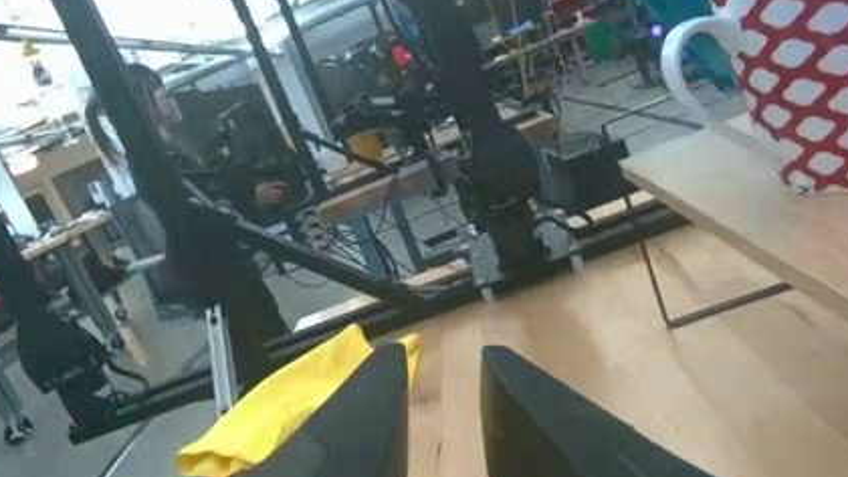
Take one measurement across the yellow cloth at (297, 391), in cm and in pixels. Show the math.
Physical span: about 21.6 cm
Edges: (196, 476), (364, 335)
Span in pixels = sqrt((364 - 196)^2 + (476 - 335)^2) = 219 px
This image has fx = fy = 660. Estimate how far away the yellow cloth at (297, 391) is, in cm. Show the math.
Depth = focal length * physical span / span in pixels = 660 * 21.6 / 219 = 65.1 cm
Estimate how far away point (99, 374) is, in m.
0.93
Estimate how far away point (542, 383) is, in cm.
9.0
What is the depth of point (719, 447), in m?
0.39
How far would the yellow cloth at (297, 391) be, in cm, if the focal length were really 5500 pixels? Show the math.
Depth = focal length * physical span / span in pixels = 5500 * 21.6 / 219 = 542.5 cm
